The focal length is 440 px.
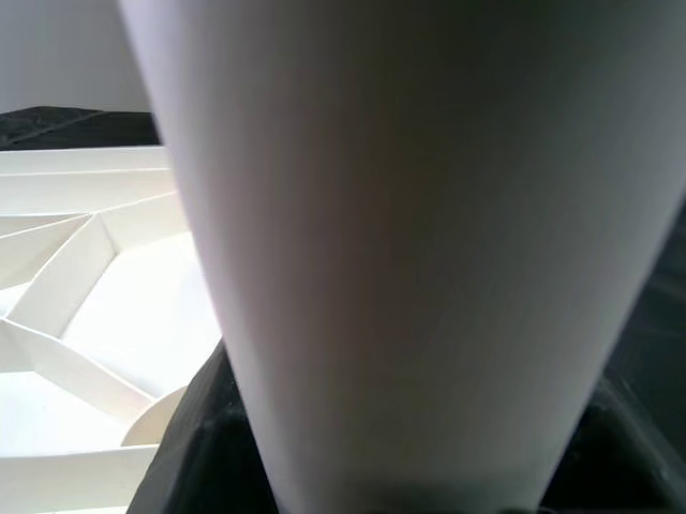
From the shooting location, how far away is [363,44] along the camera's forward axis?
0.037m

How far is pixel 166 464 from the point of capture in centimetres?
5.9

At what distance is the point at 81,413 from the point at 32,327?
0.215ft

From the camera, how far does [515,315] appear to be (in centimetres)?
4.9

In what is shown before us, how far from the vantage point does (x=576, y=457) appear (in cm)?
6.6

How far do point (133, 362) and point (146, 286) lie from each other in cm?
7.2

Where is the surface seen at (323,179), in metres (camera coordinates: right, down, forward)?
(-0.002, -0.007, 0.043)

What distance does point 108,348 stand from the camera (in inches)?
9.45

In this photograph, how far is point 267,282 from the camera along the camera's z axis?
5.1 cm

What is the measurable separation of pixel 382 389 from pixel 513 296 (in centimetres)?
2.0

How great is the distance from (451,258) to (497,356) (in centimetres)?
1.5

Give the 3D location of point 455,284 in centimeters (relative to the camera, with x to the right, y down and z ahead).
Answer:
(1.2, 0.3, 4.7)

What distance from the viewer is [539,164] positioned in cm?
4.2

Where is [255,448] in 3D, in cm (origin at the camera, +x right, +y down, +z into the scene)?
(-1.3, 3.0, 6.6)

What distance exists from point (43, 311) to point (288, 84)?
10.66 inches

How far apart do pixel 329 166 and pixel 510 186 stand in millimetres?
18

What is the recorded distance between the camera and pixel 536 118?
1.57 inches

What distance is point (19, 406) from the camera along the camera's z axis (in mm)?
208
